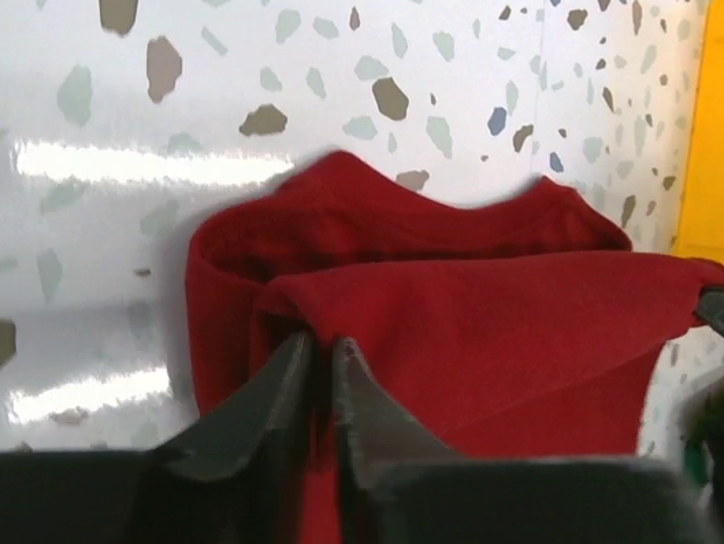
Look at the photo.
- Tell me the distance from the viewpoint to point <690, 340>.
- I'd estimate 0.458 meters.
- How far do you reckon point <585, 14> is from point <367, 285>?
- About 0.239 meters apart.
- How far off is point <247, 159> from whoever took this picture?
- I'd estimate 0.194 meters.
